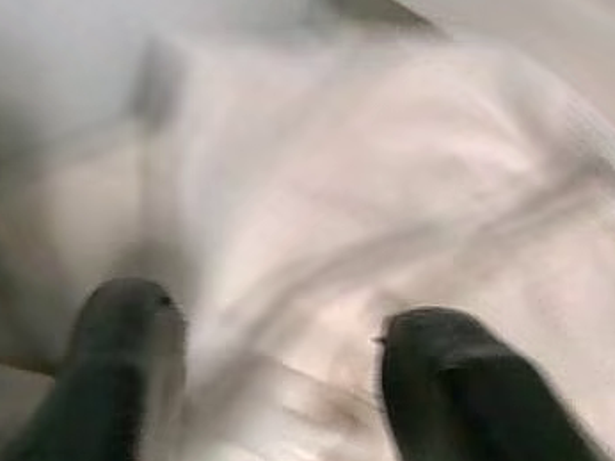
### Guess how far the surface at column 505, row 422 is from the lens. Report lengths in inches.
Approximately 2.8 inches.

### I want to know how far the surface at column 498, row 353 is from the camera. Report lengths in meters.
Approximately 0.084 meters.

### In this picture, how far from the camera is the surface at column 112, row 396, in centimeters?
Approximately 6.9 centimeters.

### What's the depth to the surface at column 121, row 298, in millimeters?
Approximately 92 millimeters.

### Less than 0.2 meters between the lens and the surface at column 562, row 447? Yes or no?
Yes.

